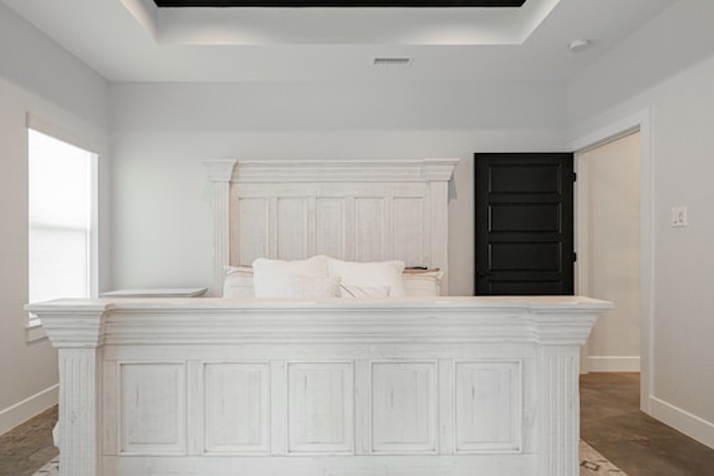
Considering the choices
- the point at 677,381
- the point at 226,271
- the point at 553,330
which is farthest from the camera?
the point at 226,271

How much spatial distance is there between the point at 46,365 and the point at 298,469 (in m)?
2.55

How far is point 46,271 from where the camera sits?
3.53 metres

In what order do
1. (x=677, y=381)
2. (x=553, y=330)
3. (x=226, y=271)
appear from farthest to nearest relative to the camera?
(x=226, y=271) > (x=677, y=381) > (x=553, y=330)

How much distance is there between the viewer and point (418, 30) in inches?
144

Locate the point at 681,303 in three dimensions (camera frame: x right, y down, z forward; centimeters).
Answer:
(205, 42, 311)

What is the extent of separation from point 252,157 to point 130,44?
133 centimetres

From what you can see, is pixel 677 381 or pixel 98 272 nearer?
pixel 677 381

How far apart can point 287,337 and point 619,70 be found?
3.41m

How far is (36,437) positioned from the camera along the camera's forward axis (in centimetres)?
281

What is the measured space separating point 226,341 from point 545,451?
1.30 m

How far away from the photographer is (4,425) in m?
2.89

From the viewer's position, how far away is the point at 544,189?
174 inches

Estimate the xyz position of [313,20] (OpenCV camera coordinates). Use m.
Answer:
(-0.33, -1.62, 3.61)

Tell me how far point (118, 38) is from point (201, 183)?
1.37m

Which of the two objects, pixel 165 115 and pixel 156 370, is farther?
pixel 165 115

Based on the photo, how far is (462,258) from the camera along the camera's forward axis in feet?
14.8

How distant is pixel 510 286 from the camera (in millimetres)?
4405

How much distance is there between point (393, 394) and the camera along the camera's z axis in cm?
188

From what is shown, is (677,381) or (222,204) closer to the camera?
(677,381)

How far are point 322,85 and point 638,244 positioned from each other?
10.8ft

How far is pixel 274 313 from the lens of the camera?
1.83 meters

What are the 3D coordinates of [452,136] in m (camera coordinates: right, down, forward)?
(0.89, -0.95, 4.51)
